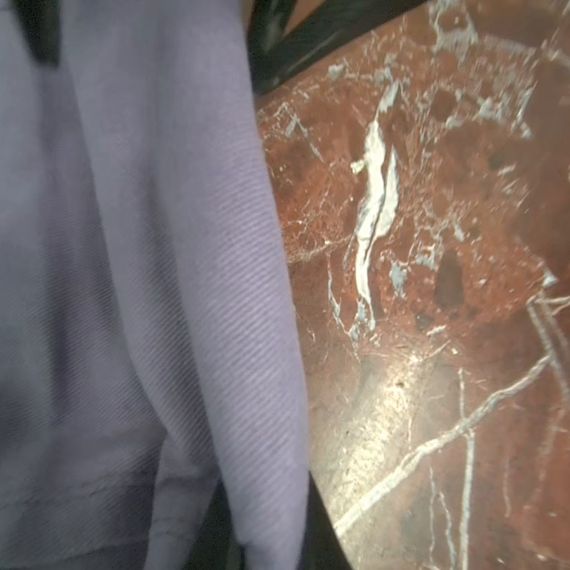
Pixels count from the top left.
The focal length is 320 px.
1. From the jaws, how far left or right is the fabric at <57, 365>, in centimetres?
Should be 7.6 centimetres left.
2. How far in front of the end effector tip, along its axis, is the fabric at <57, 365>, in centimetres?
3.0 centimetres forward.
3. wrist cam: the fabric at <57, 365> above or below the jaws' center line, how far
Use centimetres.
That's 0.9 centimetres up, gripper frame.
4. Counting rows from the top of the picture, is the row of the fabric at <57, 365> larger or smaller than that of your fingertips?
The row number is smaller for the fabric at <57, 365>.
